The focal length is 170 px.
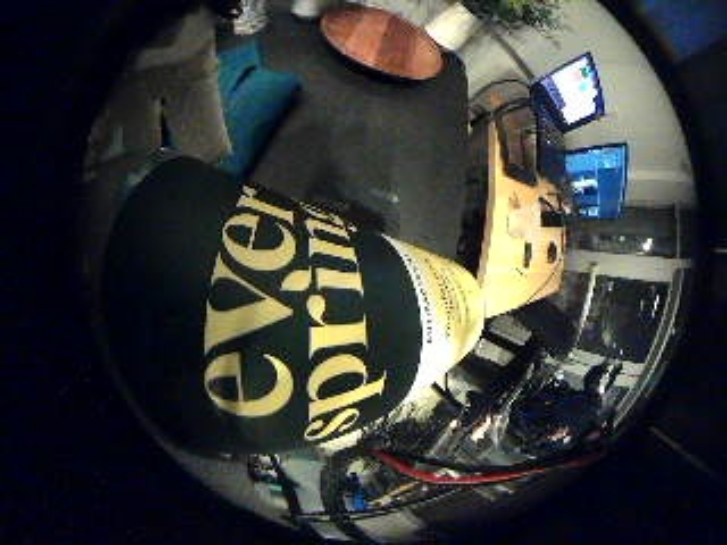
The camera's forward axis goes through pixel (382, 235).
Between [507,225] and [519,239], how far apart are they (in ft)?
0.341

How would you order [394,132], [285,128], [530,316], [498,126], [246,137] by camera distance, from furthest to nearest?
[530,316]
[498,126]
[394,132]
[285,128]
[246,137]

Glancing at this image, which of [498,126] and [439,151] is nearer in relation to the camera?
[439,151]

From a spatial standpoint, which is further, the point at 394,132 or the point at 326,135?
the point at 394,132

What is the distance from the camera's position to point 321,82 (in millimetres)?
206

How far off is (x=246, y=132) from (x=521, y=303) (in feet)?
2.877

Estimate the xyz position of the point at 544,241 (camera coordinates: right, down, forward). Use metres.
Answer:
(0.735, 0.056, 0.624)

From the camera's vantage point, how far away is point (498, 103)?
0.419 m

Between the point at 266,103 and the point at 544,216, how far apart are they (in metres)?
0.950

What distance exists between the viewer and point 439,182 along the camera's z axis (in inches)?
11.83

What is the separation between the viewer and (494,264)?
40.8cm

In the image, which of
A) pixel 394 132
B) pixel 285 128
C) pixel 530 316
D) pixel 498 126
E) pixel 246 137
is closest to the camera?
pixel 246 137

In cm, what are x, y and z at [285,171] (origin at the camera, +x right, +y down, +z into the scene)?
(-14.0, -7.9, 19.7)

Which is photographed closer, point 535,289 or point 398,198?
point 398,198

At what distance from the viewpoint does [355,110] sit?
0.762 feet

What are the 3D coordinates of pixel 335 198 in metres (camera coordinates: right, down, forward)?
(-0.075, -0.044, 0.225)

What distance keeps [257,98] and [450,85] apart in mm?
417

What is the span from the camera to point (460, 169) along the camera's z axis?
0.324 meters

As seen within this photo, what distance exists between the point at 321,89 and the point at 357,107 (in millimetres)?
68

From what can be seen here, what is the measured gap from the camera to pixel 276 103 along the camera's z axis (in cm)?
15.7

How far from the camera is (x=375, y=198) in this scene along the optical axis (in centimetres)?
25.0

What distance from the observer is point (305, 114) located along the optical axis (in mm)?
202

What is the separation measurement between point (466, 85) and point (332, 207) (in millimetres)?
492
